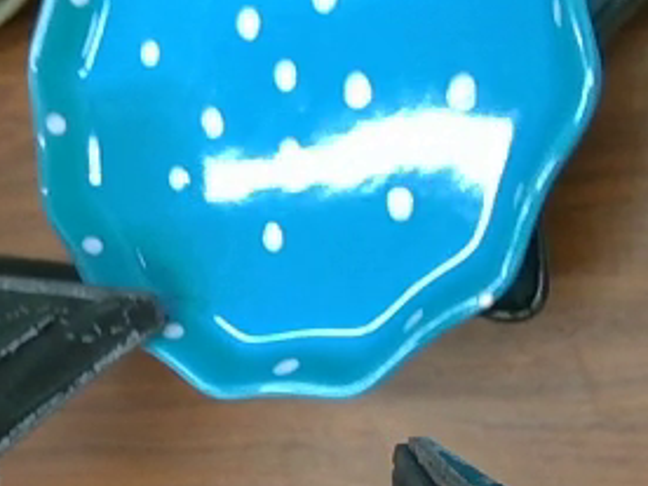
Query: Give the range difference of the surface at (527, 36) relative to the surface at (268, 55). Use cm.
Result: -4.1
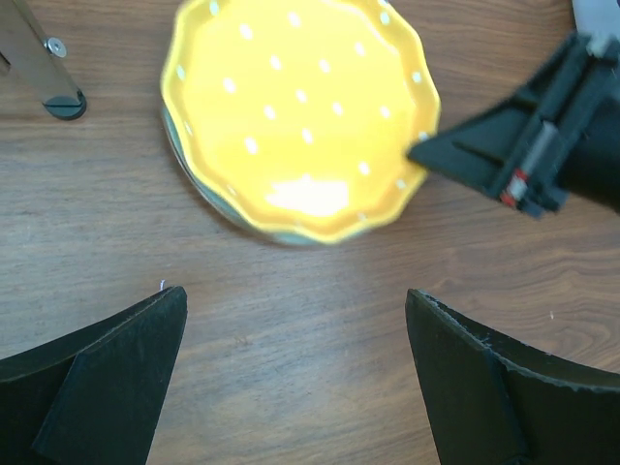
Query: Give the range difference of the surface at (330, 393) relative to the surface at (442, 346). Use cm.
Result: 18.2
